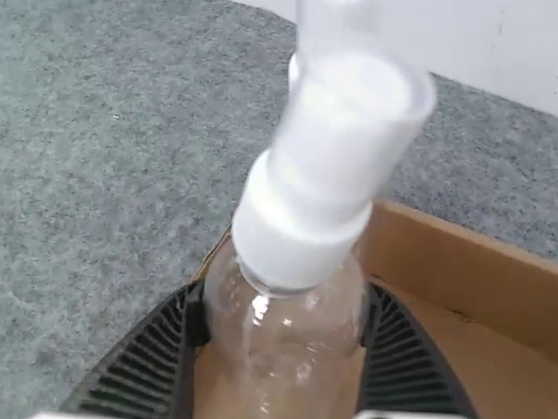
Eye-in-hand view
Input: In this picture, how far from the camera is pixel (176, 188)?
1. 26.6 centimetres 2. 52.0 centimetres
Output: 1. 26.6 centimetres
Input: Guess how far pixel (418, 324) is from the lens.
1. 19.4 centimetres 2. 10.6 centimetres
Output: 2. 10.6 centimetres
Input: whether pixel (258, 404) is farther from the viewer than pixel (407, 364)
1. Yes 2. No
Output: 1. Yes
